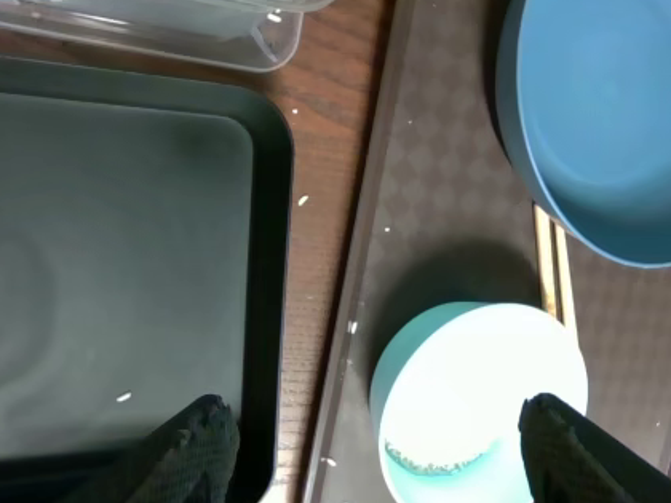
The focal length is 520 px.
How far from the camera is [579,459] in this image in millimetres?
69

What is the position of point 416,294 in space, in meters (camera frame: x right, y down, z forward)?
(0.045, 0.024, 0.284)

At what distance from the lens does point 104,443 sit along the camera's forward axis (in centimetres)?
24.8

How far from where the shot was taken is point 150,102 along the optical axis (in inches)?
8.89

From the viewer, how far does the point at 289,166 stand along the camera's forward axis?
0.213 meters

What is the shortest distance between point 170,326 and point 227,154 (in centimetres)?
8.5

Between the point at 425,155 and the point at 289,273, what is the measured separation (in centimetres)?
9.4

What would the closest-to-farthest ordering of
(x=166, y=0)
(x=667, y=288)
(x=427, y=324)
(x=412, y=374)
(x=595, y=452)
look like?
(x=595, y=452), (x=166, y=0), (x=427, y=324), (x=412, y=374), (x=667, y=288)

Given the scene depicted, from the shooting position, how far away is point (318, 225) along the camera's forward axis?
0.264 m

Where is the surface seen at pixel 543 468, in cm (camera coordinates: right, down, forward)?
(3.4, 3.5, 8.3)

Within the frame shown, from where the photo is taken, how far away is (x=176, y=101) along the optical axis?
0.224 meters

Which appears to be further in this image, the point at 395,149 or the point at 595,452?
the point at 395,149

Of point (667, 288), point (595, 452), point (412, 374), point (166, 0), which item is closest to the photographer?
point (595, 452)

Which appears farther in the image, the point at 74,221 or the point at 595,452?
the point at 74,221

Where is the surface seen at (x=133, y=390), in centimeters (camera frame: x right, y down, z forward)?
(-9.3, 6.4, 24.8)

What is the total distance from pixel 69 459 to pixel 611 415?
32.6 cm

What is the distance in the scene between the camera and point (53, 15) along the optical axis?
21.1 cm

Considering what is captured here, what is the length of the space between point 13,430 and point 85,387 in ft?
0.108

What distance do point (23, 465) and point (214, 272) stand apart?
0.118 metres

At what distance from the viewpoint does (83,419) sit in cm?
24.4

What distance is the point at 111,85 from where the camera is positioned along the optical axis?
20.8 centimetres

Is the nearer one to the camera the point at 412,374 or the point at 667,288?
the point at 412,374
